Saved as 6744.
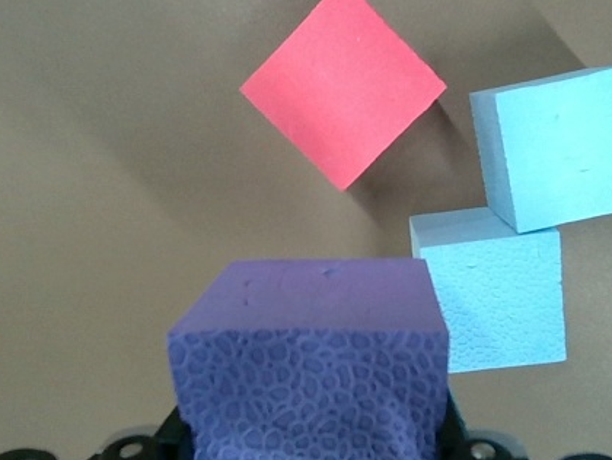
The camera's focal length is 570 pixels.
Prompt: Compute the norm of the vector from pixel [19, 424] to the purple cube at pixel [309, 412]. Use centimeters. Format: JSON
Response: {"estimate_cm": 29}

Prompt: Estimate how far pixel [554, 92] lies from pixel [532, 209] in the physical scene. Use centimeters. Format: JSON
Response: {"estimate_cm": 5}

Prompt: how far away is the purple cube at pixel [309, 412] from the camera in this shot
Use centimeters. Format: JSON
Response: {"estimate_cm": 13}

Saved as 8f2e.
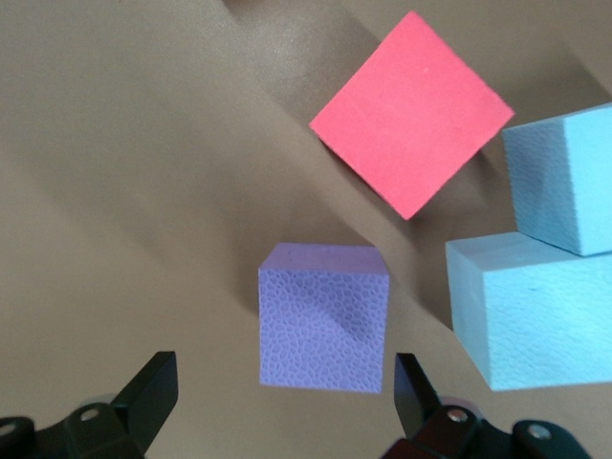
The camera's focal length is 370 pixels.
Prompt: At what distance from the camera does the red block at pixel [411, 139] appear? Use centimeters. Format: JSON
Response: {"estimate_cm": 16}

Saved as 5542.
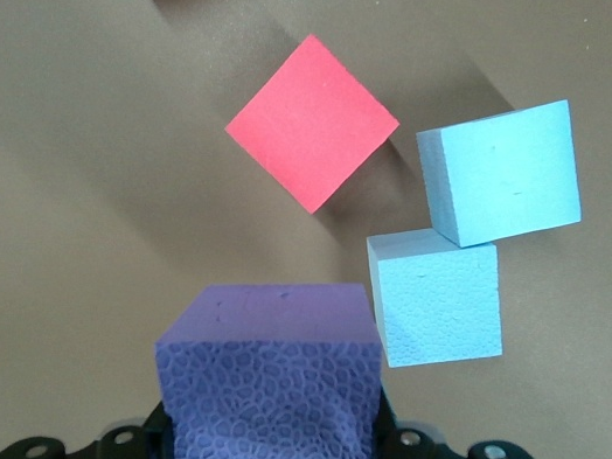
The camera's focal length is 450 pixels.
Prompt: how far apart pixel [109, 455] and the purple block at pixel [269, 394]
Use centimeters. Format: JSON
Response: {"estimate_cm": 4}

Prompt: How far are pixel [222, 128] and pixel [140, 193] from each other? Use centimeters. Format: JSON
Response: {"estimate_cm": 7}

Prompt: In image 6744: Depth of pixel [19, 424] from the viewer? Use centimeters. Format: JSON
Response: {"estimate_cm": 35}

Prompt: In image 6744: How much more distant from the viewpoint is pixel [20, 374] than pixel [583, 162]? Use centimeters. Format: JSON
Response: {"estimate_cm": 12}

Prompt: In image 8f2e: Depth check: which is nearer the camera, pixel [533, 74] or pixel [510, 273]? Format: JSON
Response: {"estimate": "pixel [510, 273]"}

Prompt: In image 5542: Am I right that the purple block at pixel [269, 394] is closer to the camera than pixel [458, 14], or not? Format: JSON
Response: {"estimate": true}

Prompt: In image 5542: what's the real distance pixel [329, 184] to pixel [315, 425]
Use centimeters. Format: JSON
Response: {"estimate_cm": 13}

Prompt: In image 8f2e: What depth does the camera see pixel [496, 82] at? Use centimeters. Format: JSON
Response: {"estimate_cm": 20}

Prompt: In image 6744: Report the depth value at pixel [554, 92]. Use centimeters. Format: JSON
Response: {"estimate_cm": 22}

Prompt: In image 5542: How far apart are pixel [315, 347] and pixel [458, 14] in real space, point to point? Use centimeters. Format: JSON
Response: {"estimate_cm": 23}

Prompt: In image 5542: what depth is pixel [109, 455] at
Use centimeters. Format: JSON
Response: {"estimate_cm": 11}

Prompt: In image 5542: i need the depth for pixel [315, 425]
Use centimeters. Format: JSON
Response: {"estimate_cm": 12}

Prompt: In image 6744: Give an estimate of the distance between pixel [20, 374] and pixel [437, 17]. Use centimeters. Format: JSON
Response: {"estimate_cm": 30}

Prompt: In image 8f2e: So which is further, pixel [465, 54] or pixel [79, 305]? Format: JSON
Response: {"estimate": "pixel [79, 305]"}

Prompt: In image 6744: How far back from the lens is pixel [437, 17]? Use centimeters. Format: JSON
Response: {"estimate_cm": 27}

